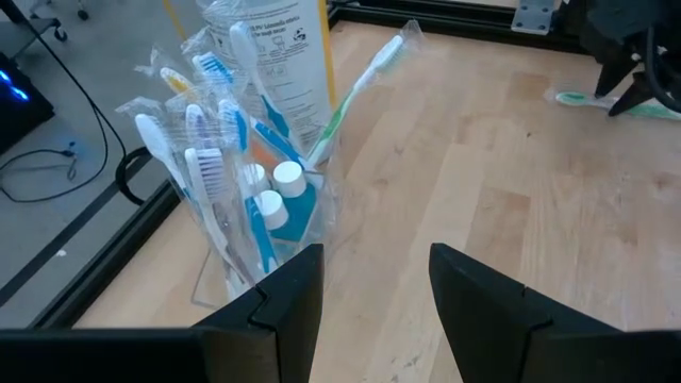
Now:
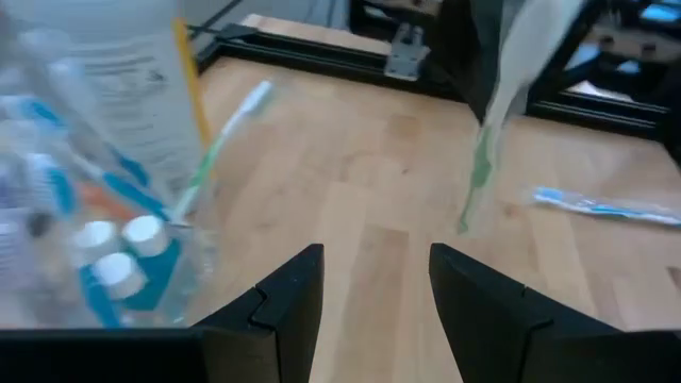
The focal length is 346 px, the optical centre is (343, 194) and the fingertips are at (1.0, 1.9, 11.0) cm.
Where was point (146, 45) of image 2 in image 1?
[293, 5]
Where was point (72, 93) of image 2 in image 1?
[239, 52]
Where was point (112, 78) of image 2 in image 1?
[267, 38]
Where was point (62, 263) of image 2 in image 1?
[237, 191]
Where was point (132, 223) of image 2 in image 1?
[279, 167]
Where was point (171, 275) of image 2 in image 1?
[311, 216]
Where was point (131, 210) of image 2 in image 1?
[277, 156]
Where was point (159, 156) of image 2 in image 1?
[296, 111]
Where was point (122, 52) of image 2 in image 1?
[276, 13]
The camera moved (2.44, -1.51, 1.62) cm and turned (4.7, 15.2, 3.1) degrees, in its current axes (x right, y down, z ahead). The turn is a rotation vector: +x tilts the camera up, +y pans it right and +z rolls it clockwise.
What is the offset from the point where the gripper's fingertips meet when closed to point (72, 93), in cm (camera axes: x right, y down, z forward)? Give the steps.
Same point in image 1: (239, 52)
Lens distortion: small
With the camera's turn undone = (239, 52) rotated by (-4.7, -15.2, -3.1) degrees = (125, 77)
Parallax in x = 125 − 72 = 53 px
Pixels from centre = 125 − 343 = -218 px
Depth = (focal length × move right − pixels from centre × move ahead) / parallax = (346 × 2.44 − (-218) × 1.62) / 53 = (844.24 − (-353.16)) / 53 = 1197.4 / 53 = 22.6 cm
Right of the camera ≈ -17.9 cm
Down from the camera ≈ -6.7 cm
From the fingertips = (right, down, depth) − fingertips = (-17.9, -6.7, 22.6) − (1.0, 1.9, 11.0) = (-18.9, -8.6, 11.6) cm
Would closing now pinch that exact spot? no
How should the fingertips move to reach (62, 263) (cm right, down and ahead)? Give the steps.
Same point in image 1: (237, 191)
Lens distortion: small
With the camera's turn undone = (237, 191) rotated by (-4.7, -15.2, -3.1) degrees = (125, 230)
Parallax in x = 125 − 62 = 63 px
Pixels from centre = 125 − 343 = -218 px
Depth = (focal length × move right − pixels from centre × move ahead) / parallax = (346 × 2.44 − (-218) × 1.62) / 63 = (844.24 − (-353.16)) / 63 = 1197.4 / 63 = 19.0 cm
Right of the camera ≈ -15.7 cm
Down from the camera ≈ 3.8 cm
From the fingertips = (right, down, depth) − fingertips = (-15.7, 3.8, 19.0) − (1.0, 1.9, 11.0) = (-16.7, 1.9, 8.0) cm
Would closing now pinch that exact spot? no
